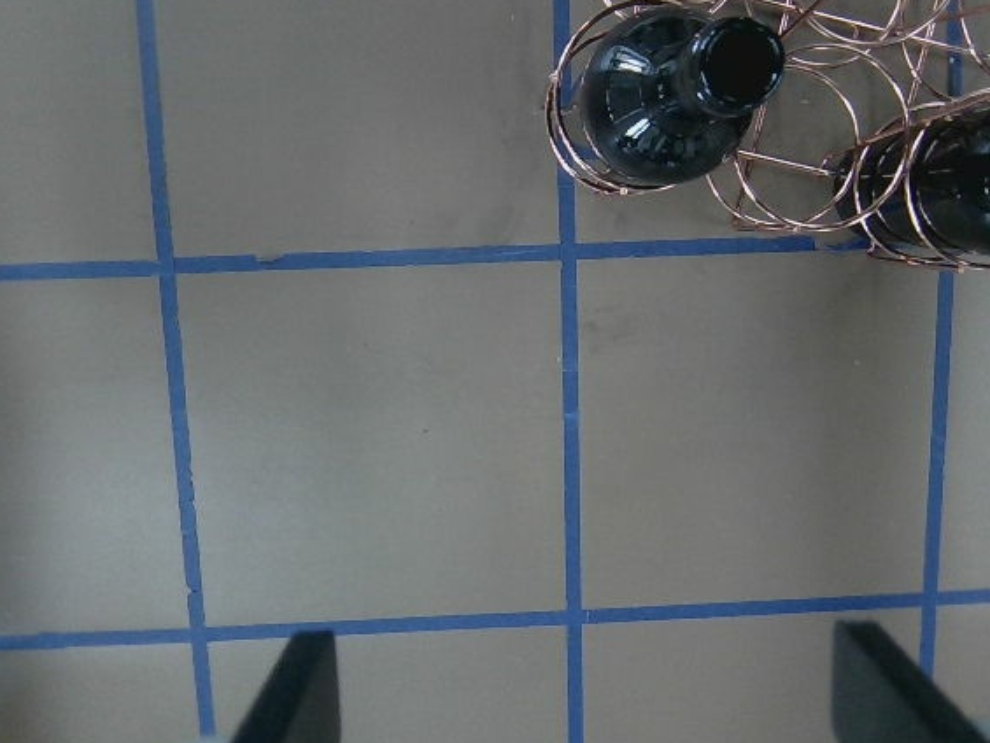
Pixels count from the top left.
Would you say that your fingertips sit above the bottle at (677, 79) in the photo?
no
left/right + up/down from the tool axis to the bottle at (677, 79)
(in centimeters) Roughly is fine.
right: 4 centimeters, then up: 13 centimeters
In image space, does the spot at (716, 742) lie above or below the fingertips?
below
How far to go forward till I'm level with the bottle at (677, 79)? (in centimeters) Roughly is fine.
around 14 centimeters
